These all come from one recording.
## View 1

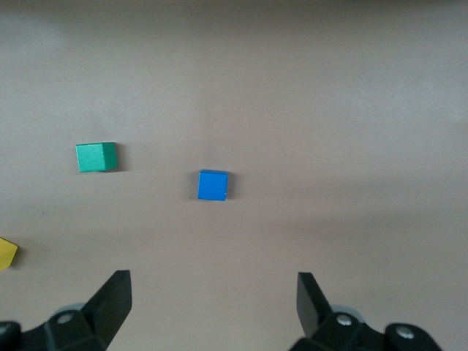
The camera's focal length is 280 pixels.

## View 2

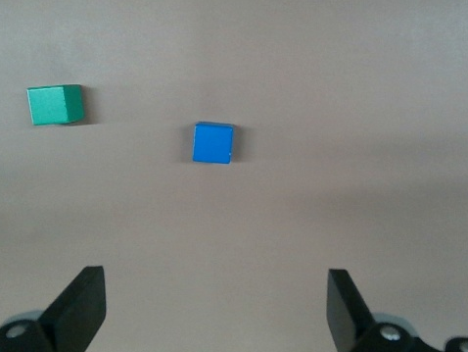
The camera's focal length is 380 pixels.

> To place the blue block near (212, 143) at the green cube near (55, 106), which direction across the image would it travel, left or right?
left
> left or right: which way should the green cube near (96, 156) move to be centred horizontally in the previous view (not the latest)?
right
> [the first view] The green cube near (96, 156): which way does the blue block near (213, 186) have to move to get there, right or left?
left
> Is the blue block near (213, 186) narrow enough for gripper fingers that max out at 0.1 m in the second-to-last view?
yes
